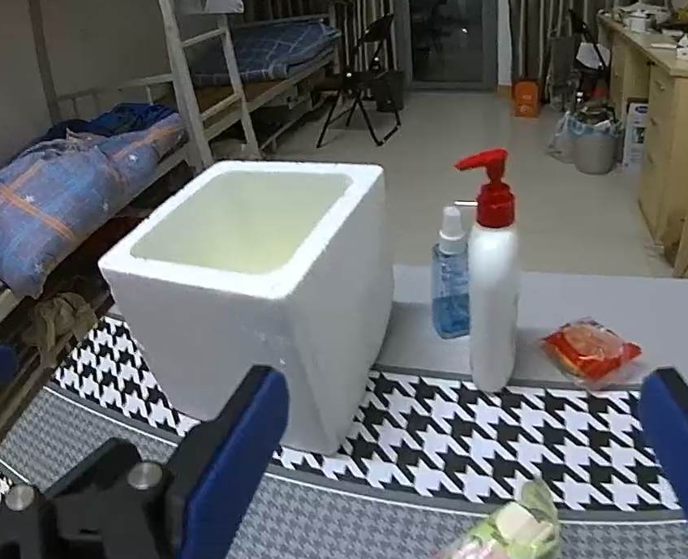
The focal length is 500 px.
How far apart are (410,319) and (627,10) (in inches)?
112.11

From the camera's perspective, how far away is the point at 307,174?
414 mm

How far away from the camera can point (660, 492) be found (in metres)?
0.277

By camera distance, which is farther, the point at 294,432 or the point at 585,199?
the point at 585,199

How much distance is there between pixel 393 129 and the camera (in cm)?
308.2

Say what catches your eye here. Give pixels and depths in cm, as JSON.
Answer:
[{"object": "soft pink-and-green packet", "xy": [501, 548], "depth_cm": 25.6}, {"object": "red soft packet", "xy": [591, 350], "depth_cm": 37.5}, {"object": "red pump", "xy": [493, 285], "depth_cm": 33.1}, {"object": "houndstooth mat", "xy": [623, 439], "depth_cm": 32.3}, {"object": "blue spray bottle", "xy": [450, 277], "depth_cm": 41.9}]

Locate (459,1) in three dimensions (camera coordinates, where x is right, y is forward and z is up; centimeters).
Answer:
(79.6, 329.7, 212.0)

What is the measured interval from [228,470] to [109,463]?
2.18 inches

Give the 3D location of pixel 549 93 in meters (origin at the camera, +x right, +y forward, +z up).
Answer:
(1.423, 3.134, 1.323)

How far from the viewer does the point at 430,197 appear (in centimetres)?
228.1

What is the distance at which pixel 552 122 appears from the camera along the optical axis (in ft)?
9.620

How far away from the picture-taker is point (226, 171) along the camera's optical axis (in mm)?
442

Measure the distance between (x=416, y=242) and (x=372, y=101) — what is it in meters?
1.850

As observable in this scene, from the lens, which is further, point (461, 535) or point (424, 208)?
point (424, 208)

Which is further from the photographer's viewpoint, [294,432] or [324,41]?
[324,41]

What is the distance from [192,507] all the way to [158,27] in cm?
349.8

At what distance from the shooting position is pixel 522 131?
284.8 centimetres

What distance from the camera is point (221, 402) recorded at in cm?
37.7
